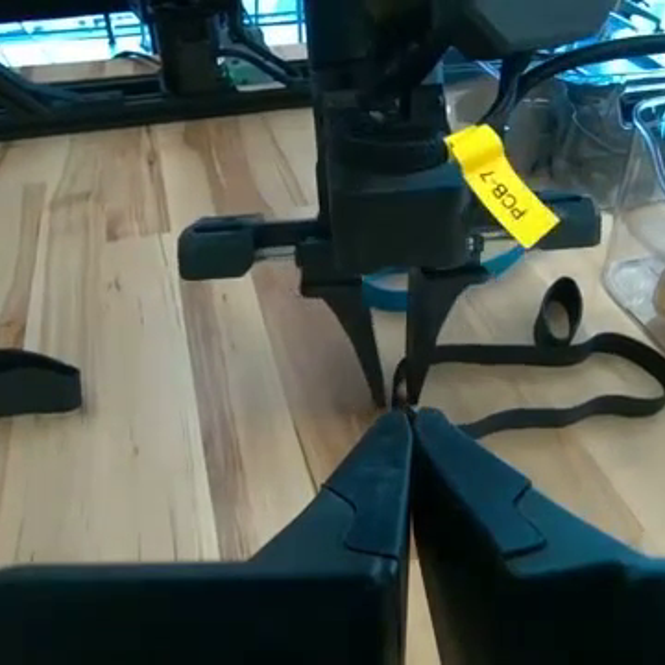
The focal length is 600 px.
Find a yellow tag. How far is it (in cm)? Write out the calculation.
Location: (501, 191)
Endpoints: (462, 131), (539, 238)
Size in the image = sqrt((539 - 462)^2 + (238 - 131)^2) = 132 px
Real size ≈ 4.7 cm
Depth = focal length * real size / size in the image = 600 * 4.7 / 132 = 21.4 cm
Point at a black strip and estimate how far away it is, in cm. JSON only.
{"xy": [555, 351], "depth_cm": 31.9}
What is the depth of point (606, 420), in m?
0.299
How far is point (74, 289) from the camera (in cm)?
36.7
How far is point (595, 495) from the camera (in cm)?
26.7
